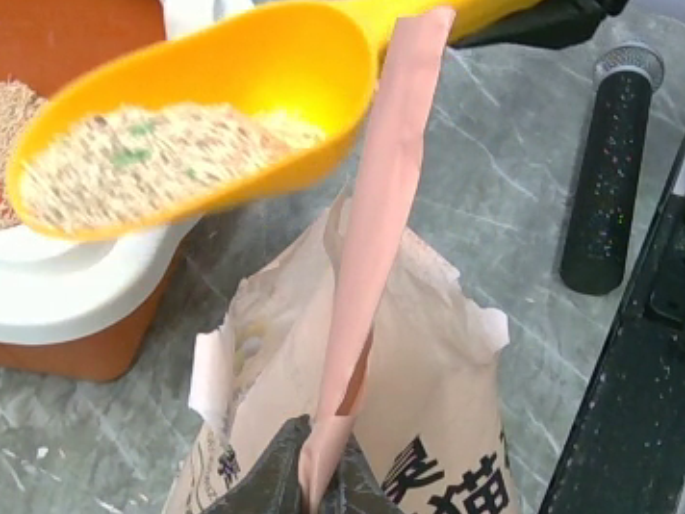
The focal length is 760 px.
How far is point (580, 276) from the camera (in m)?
0.47
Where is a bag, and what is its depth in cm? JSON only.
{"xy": [358, 330], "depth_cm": 11.5}
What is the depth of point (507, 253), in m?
0.50
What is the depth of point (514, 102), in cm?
58.9
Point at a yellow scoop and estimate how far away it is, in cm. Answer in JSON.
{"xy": [303, 58], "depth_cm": 25.3}
